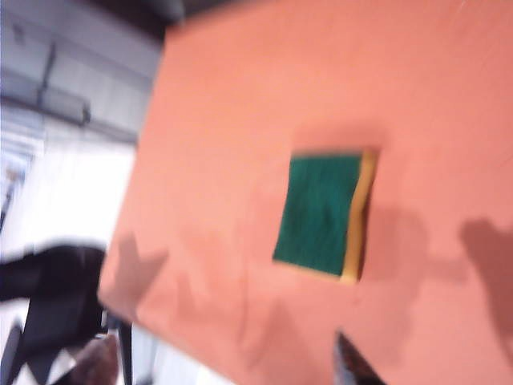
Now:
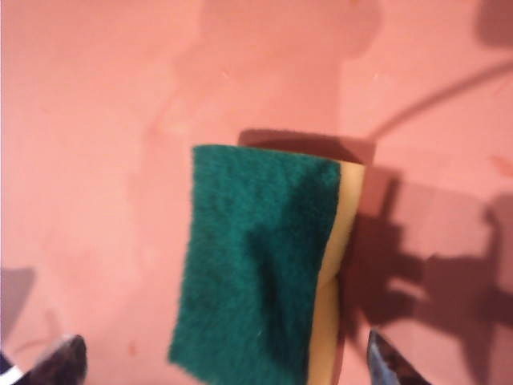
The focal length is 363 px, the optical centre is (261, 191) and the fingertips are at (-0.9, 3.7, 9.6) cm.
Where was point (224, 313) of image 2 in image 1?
[304, 228]
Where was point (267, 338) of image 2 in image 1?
[325, 238]
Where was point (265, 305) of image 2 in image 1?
[324, 223]
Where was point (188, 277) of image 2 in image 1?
[285, 216]
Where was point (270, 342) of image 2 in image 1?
[327, 238]
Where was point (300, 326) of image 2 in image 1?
[342, 231]
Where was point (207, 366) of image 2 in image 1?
[294, 254]
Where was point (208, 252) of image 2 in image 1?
[296, 201]
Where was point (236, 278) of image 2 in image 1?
[311, 212]
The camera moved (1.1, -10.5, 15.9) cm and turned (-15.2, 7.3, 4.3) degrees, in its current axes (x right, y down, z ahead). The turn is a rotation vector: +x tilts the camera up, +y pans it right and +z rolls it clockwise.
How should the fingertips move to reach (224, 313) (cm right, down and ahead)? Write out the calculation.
In image 1: (304, 228)
Lens distortion: small
Corrected for the turn = (304, 228) rotated by (15.2, -7.3, -4.3) degrees = (257, 129)
Disparity in y = 129 - 313 = -184 px
Pixels from centre = 129 - 191 = -62 px
Depth = (focal length × move down - pixels from centre × move ahead) / disparity = (363 × (-10.5) - (-62) × 15.9) / (-184) = (-3811.5 - (-985.8)) / (-184) = -2825.7 / (-184) = 15.4 cm
Right of the camera = (x - centre x) × depth / focal length = (224 - 261) × 15.4 / 363 = -1.6 cm
Down from the camera = (y - centre y) × depth / focal length = (313 - 191) × 15.4 / 363 = 5.2 cm
From the fingertips = (right, down, depth) - fingertips = (-1.6, 5.2, 15.4) - (-0.9, 3.7, 9.6) = (-0.7, 1.5, 5.8) cm
If I closed now, would that point be between the fingertips? no
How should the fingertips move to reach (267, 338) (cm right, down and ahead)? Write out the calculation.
In image 1: (325, 238)
Lens distortion: small
Corrected for the turn = (325, 238) rotated by (15.2, -7.3, -4.3) degrees = (278, 138)
Disparity in y = 138 - 338 = -200 px
Pixels from centre = 138 - 191 = -53 px
Depth = (focal length × move down - pixels from centre × move ahead) / disparity = (363 × (-10.5) - (-53) × 15.9) / (-200) = (-3811.5 - (-842.7)) / (-200) = -2968.8 / (-200) = 14.8 cm
Right of the camera = (x - centre x) × depth / focal length = (267 - 261) × 14.8 / 363 = 0.2 cm
Down from the camera = (y - centre y) × depth / focal length = (338 - 191) × 14.8 / 363 = 6.0 cm
From the fingertips = (right, down, depth) - fingertips = (0.2, 6.0, 14.8) - (-0.9, 3.7, 9.6) = (1.1, 2.3, 5.2) cm
If I closed now, would that point be between the fingertips? no
